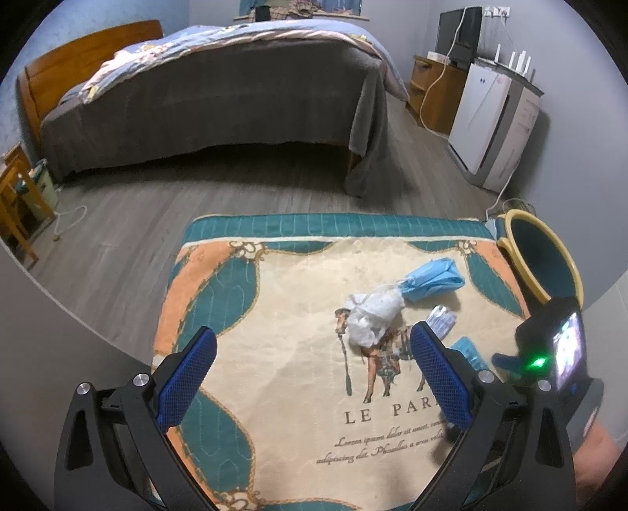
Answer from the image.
the camera and pixel (340, 160) less than 0.71 m apart?
Answer: No.
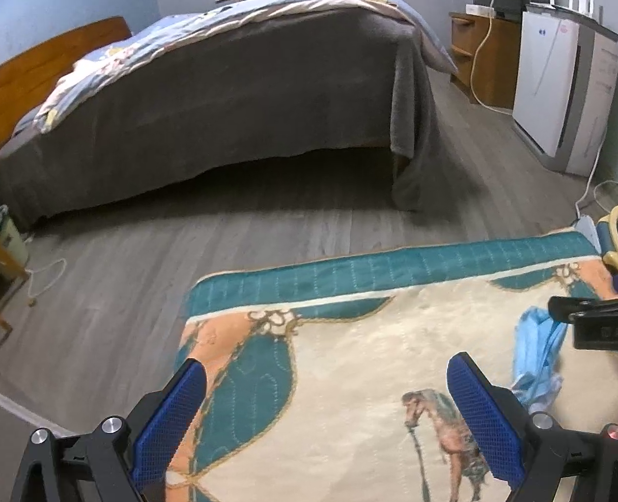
the camera and pixel (207, 337) less than 0.1 m apart?
Answer: No.
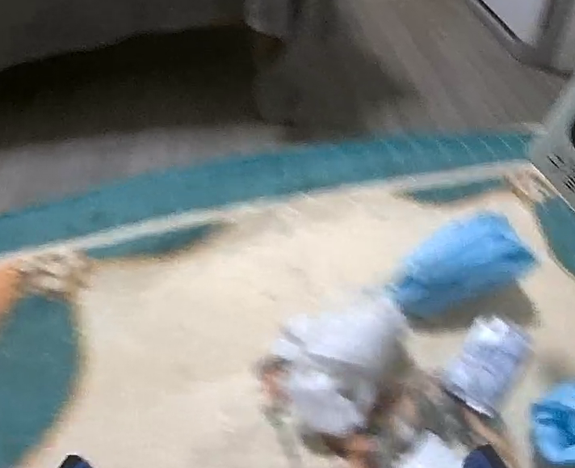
the camera and pixel (99, 436) less than 0.27 m apart?
Answer: Yes.
